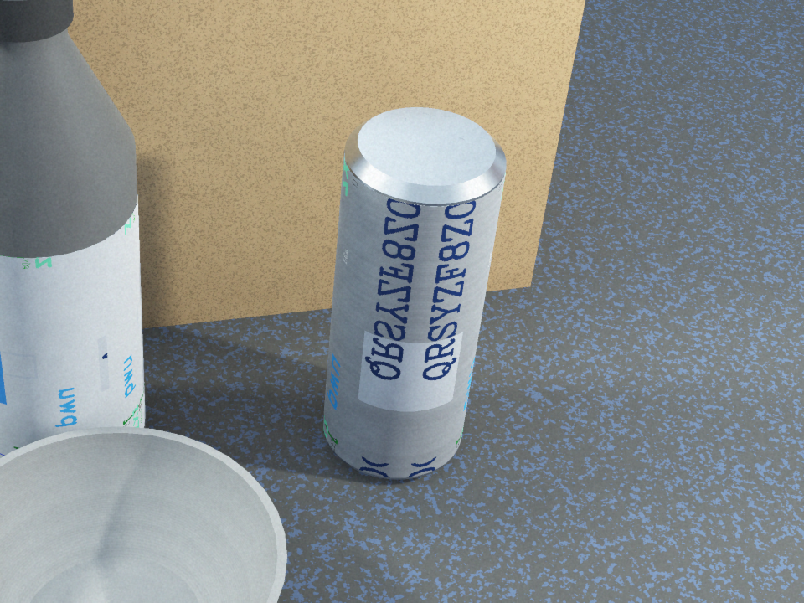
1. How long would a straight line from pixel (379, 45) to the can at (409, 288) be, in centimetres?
The 3D distance between pixel (379, 45) and the can at (409, 288) comes to 10.7 centimetres.
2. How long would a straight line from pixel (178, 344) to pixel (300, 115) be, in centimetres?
The 3D distance between pixel (178, 344) and pixel (300, 115) comes to 10.9 centimetres.
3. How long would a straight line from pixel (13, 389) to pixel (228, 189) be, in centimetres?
The 3D distance between pixel (13, 389) and pixel (228, 189) comes to 12.4 centimetres.
